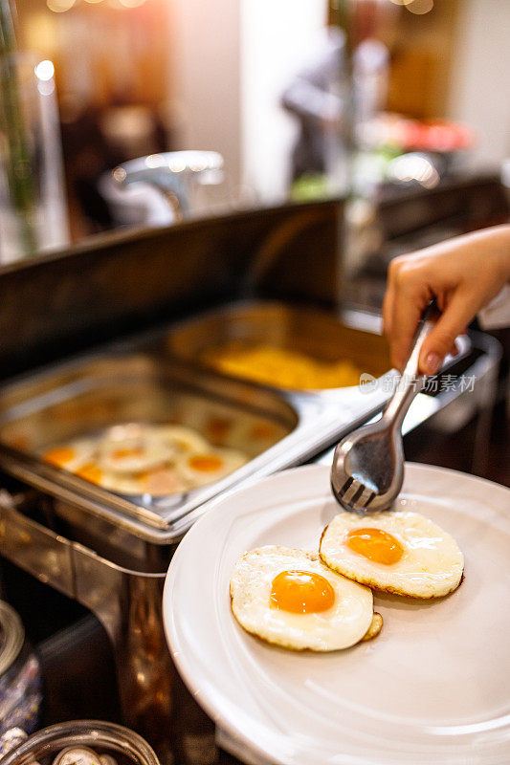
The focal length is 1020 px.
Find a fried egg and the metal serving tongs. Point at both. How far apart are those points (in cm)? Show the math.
Fried egg: pixel (394, 553), depth ≈ 68.4 cm
Metal serving tongs: pixel (379, 442), depth ≈ 74.5 cm
Offset in the image plane ≈ 7.1 cm
Depth offset = 74.5 − 68.4 = 6.1 cm
Distance = √(offset in the image plane² + depth offset²) = √(7.1² + 6.1²) = 9.4 cm
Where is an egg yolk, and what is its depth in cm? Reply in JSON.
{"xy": [301, 592], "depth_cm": 65.1}
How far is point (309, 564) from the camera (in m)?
0.677
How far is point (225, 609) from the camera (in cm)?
63.3
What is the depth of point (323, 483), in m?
0.756
